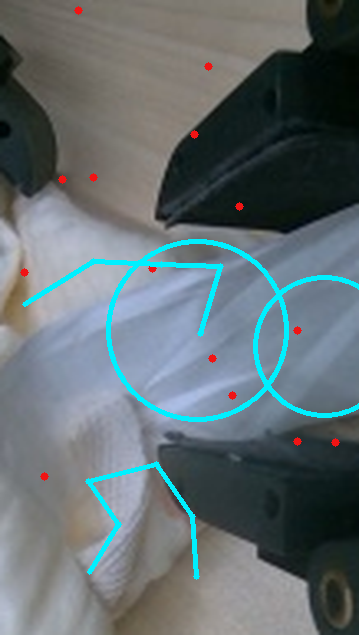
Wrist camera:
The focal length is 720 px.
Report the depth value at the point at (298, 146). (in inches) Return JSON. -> {"result_in": 3.0}
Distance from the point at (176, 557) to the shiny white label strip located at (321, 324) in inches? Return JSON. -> {"result_in": 1.7}
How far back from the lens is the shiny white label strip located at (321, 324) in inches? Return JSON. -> {"result_in": 3.8}
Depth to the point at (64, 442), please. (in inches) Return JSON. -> {"result_in": 4.1}
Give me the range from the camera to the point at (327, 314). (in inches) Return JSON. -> {"result_in": 3.8}
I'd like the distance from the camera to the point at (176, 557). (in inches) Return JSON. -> {"result_in": 4.2}
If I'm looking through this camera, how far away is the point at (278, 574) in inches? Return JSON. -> {"result_in": 4.3}
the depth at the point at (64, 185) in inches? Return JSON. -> {"result_in": 6.0}
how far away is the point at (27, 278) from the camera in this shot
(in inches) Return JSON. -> {"result_in": 5.2}
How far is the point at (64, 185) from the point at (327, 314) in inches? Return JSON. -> {"result_in": 3.0}
